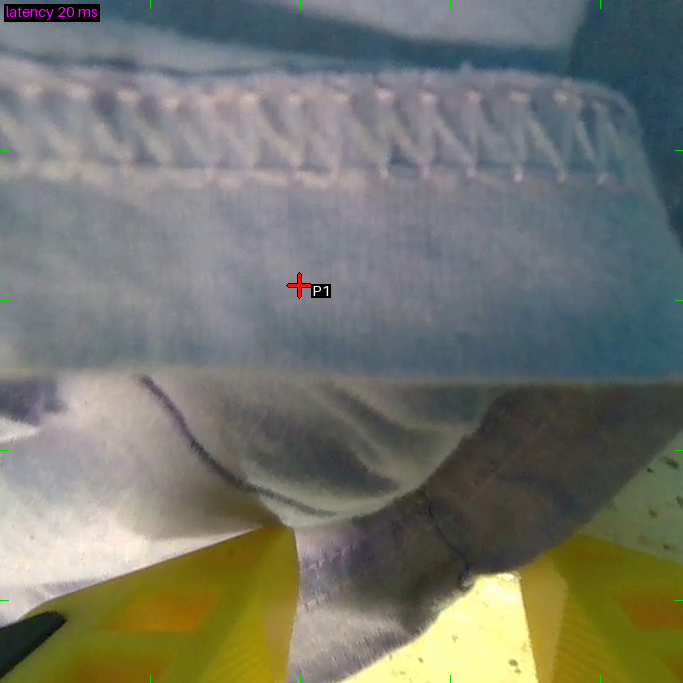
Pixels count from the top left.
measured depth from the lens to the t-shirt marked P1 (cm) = 7.3
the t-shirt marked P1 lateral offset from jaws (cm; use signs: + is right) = -1.5
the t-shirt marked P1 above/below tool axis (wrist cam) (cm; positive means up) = +4.7
